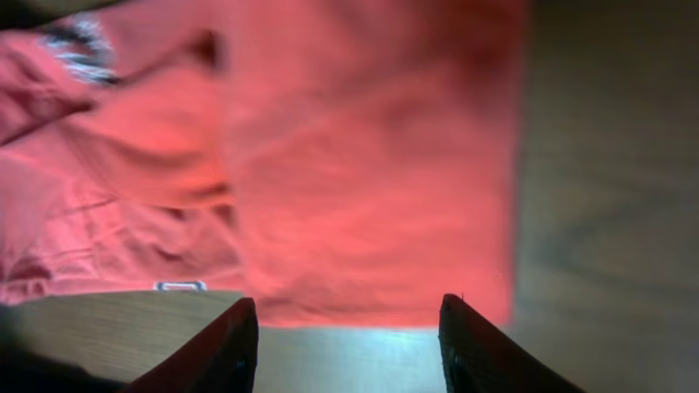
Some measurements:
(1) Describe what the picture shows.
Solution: A blurry view from above of a pinkish-red garment or cloth, partly folded on a dark wood-like surface, with two black gripper fingers at the bottom.
(2) How far from the tips of my gripper is the small white label at (179, 286) in centimetres? Answer in a sentence.
Solution: Distance is 19.9 cm.
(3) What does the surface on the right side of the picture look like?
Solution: It is dark with blurry, wood-like streaks.
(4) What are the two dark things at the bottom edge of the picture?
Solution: Gripper fingers
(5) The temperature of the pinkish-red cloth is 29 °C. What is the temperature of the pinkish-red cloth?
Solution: The pinkish-red cloth is at 29 °C.
